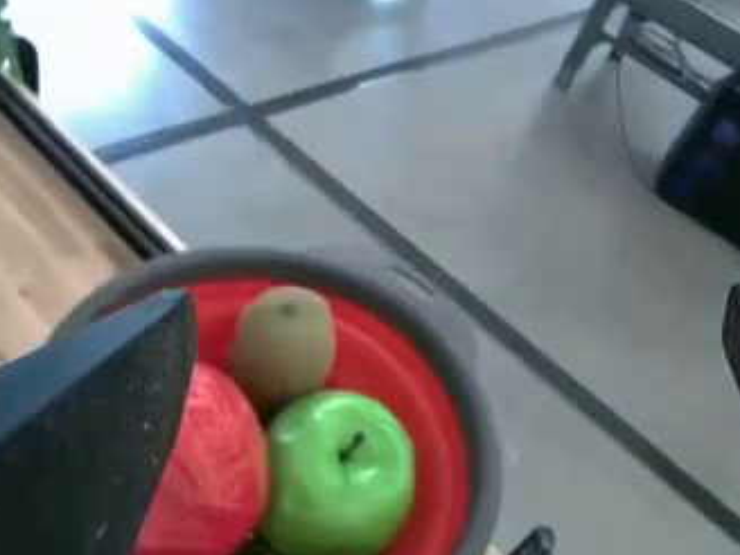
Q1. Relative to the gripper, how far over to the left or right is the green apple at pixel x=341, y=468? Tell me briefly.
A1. Just about 4.1 cm left.

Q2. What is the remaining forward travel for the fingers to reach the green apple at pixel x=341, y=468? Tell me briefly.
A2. Estimated 15.6 cm.

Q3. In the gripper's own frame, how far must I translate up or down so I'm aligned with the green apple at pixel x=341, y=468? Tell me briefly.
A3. You'd move 16.1 cm down.

